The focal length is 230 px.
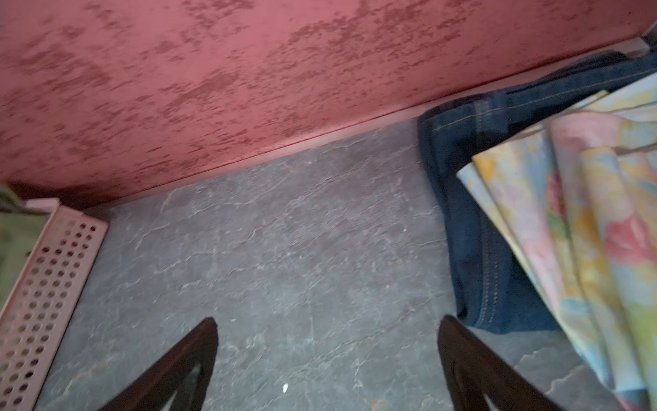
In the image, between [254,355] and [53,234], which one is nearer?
[254,355]

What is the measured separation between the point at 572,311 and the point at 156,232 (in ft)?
1.697

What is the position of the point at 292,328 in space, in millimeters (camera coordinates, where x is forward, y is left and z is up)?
(268, 37, -140)

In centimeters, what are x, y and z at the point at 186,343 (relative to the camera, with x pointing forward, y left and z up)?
(7.8, 4.7, -4.6)

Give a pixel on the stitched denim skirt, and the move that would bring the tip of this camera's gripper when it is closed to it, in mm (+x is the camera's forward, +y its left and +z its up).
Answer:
(472, 228), offset (113, -134, 26)

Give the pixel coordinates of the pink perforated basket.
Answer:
[38,295]

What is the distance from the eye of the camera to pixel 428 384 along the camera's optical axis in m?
0.212

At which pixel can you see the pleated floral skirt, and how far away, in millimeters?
[586,231], 169 millimeters

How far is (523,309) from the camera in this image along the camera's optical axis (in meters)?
0.182

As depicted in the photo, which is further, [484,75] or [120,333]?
[120,333]

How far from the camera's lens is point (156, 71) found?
25.5cm

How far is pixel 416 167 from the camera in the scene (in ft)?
0.948

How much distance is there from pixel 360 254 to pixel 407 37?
232 millimetres

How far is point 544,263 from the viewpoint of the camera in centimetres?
17.2

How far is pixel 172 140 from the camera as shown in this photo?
35.3 centimetres

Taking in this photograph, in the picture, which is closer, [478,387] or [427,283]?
[478,387]

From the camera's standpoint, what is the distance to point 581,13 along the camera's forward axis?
0.817 feet

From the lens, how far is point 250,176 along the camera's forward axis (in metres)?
0.372

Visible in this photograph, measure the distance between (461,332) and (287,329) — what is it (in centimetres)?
23.1

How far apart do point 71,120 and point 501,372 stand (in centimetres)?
47.1
